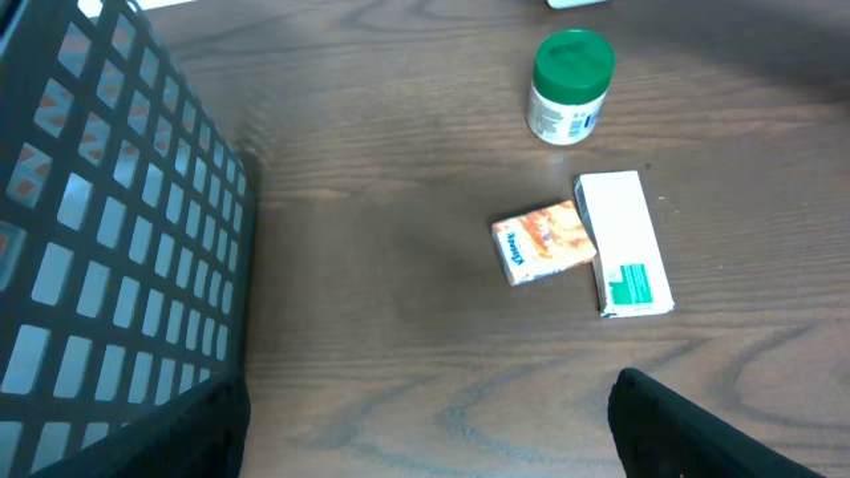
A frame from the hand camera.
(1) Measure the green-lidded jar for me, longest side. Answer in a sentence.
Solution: My estimate is 10.1 cm.
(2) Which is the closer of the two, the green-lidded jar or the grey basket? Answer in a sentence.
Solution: The grey basket sits closer.
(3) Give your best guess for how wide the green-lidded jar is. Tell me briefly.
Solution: About 6.2 cm.
